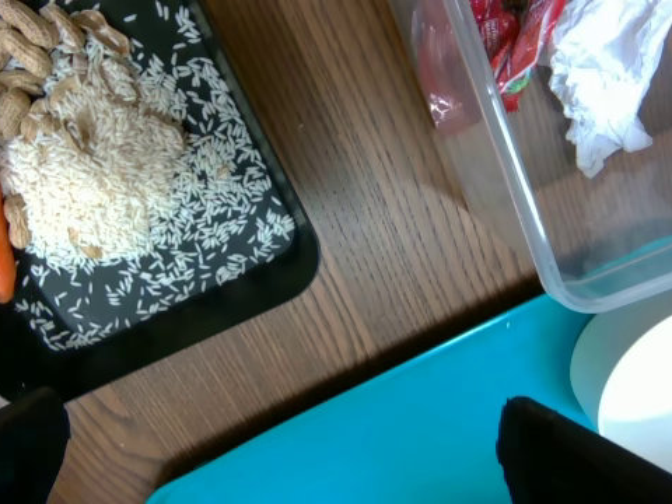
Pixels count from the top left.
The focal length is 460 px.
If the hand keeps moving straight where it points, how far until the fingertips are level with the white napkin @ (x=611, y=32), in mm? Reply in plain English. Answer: The white napkin @ (x=611, y=32) lies ahead of the gripper tips, along the gripper axis, by 156 mm.
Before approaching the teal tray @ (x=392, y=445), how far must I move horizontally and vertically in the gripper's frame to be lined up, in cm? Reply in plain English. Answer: To center the teal tray @ (x=392, y=445) on the tool axis, the gripper moves 7.3 cm right and 17.8 cm down.
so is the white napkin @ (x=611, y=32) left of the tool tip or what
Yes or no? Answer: no
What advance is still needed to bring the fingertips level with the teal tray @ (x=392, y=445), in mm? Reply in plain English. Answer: The teal tray @ (x=392, y=445) lies ahead of the gripper tips, along the gripper axis, by 146 mm.
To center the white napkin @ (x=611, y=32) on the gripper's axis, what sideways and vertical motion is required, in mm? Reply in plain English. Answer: To line the gripper up with the white napkin @ (x=611, y=32) in its own frame, it should move 147 mm right and 72 mm up.
